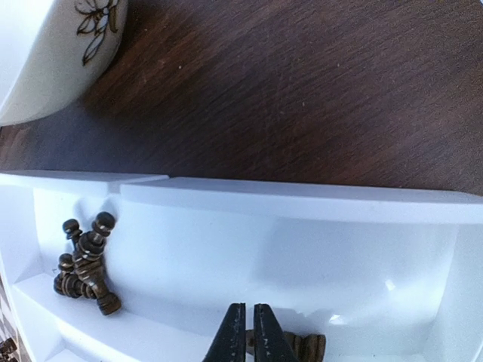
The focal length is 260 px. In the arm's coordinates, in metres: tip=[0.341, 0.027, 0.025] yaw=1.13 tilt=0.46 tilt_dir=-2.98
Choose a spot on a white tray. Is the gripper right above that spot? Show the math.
White tray: pixel (374, 269)
Spot straight below the gripper: (258, 298)
Offset right in the picture: about 0.050 m
Offset up in the picture: about 0.015 m
Picture right, in the arm's axes = (cos(yaw), sin(yaw)) = (cos(1.13), sin(1.13)) = (0.427, 0.904)
Picture up, in the arm's axes = (-sin(yaw), cos(yaw)) = (-0.904, 0.427)
Move = offset right * picture right + offset up * picture up = 0.050 * (0.427, 0.904) + 0.015 * (-0.904, 0.427) = (0.008, 0.052) m
Target = tip + move = (0.341, 0.027) + (0.008, 0.052) = (0.349, 0.079) m
Length of the move = sqrt(0.008^2 + 0.052^2) = 0.053 m
Lined up (within 0.02 m)? 0.053 >= 0.02, so no
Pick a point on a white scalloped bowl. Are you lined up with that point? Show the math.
White scalloped bowl: pixel (59, 44)
Spot straight below the gripper: (258, 298)
Offset right in the picture: about -0.058 m
Offset up in the picture: about 0.106 m
Picture right, in the arm's axes = (cos(yaw), sin(yaw)) = (cos(1.13), sin(1.13)) = (0.427, 0.904)
Picture up, in the arm's axes = (-sin(yaw), cos(yaw)) = (-0.904, 0.427)
Move = offset right * picture right + offset up * picture up = -0.058 * (0.427, 0.904) + 0.106 * (-0.904, 0.427) = (-0.121, -0.007) m
Target = tip + move = (0.341, 0.027) + (-0.121, -0.007) = (0.220, 0.020) m
Length of the move = sqrt((-0.121)^2 + (-0.007)^2) = 0.121 m
Lined up (within 0.02 m)? 0.121 >= 0.02, so no
